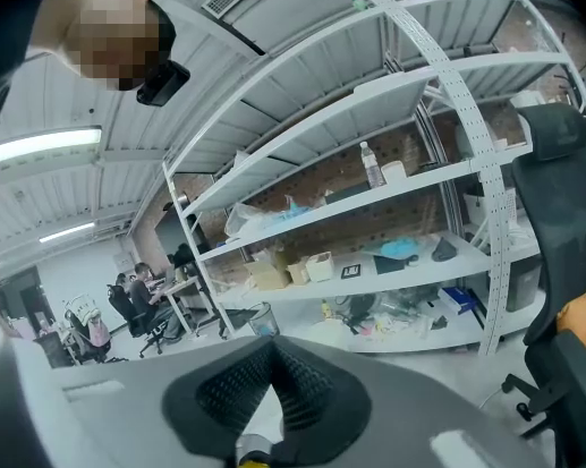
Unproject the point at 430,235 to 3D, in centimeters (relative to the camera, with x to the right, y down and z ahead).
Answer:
(101.2, -1.3, 111.0)

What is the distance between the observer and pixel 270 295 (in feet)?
3.64

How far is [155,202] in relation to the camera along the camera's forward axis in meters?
2.71

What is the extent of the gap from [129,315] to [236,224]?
221.2 cm

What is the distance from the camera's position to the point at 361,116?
0.82 metres

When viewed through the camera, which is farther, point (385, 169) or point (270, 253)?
point (270, 253)

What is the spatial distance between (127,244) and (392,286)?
6.20m

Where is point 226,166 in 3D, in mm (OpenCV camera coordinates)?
(-707, -751, 1726)

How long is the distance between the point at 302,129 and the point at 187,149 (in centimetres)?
93.2

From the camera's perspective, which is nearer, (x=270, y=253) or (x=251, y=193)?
(x=270, y=253)

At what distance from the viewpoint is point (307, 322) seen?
1.31 meters

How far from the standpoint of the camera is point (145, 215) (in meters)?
3.07

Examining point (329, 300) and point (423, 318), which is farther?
point (329, 300)

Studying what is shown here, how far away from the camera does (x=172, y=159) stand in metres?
2.08

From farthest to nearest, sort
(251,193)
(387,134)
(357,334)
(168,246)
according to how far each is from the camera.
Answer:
(168,246), (251,193), (387,134), (357,334)

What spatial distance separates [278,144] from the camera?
82.1cm

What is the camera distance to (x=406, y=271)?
30.16 inches

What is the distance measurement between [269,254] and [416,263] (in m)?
0.83

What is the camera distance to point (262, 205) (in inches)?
67.39

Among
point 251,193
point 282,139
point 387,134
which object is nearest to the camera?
point 282,139

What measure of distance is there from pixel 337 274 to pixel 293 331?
2.114 feet

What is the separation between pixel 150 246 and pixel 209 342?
10.450 feet

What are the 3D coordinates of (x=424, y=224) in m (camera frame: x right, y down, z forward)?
(0.980, -0.086, 1.140)
